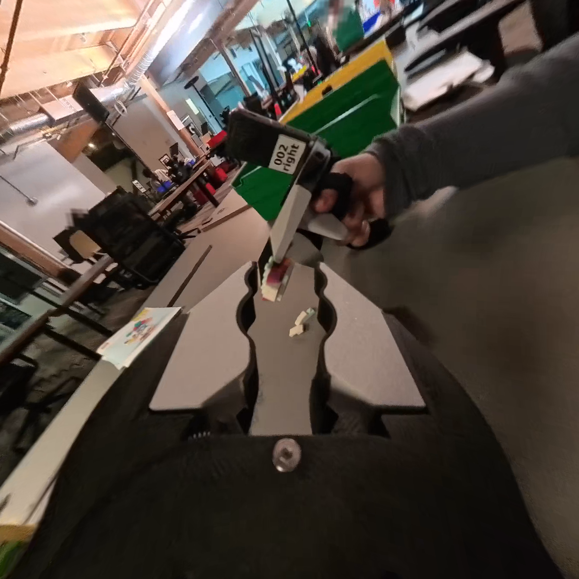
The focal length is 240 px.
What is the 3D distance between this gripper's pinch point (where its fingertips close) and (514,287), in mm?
155

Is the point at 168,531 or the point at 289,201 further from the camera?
the point at 289,201

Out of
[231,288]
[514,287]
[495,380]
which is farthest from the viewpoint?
[514,287]

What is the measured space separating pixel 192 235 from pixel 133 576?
3823 millimetres

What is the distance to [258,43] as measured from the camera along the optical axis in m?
3.67

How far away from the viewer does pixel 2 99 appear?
3.76m

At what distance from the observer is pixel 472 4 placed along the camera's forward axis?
86.3 cm

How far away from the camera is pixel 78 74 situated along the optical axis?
463.0 centimetres

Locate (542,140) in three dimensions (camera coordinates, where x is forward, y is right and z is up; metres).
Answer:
(0.206, 0.214, 0.127)

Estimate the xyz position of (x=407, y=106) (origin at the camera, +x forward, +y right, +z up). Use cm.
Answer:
(46.1, 22.3, 34.6)

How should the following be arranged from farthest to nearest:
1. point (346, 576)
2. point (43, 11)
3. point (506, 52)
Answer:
point (43, 11) > point (506, 52) > point (346, 576)

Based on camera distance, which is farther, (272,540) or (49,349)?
(49,349)

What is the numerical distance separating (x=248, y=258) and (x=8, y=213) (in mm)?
7241

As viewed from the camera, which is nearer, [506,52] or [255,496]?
[255,496]

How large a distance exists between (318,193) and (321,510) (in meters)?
0.20

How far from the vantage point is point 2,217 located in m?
4.79

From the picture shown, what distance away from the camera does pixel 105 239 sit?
1.75m

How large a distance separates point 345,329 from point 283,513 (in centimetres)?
5.6

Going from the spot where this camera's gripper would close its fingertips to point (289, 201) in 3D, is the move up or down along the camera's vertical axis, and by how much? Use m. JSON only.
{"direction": "up", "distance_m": 0.052}

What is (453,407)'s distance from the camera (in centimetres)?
6.3

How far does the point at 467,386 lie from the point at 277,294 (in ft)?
0.43

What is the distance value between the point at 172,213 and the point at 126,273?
1.63 metres

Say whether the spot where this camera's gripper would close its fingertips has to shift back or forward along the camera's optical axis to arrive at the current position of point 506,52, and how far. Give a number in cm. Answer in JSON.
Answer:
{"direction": "forward", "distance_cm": 72.0}

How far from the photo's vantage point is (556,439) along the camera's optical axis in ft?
0.37

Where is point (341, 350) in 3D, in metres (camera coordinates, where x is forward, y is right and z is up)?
(0.079, 0.017, -0.020)

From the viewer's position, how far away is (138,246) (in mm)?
1937

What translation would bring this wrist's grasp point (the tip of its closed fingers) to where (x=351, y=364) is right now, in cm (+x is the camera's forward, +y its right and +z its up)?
(-7.8, 1.9, -3.8)
